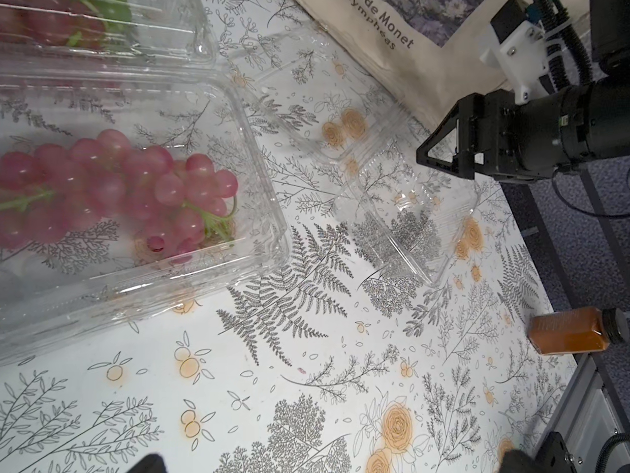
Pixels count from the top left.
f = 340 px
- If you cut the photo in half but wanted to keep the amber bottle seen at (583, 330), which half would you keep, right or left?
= right
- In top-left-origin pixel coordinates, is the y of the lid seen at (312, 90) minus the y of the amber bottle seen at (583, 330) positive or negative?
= negative
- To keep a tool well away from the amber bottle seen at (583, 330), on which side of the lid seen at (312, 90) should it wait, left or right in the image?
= left
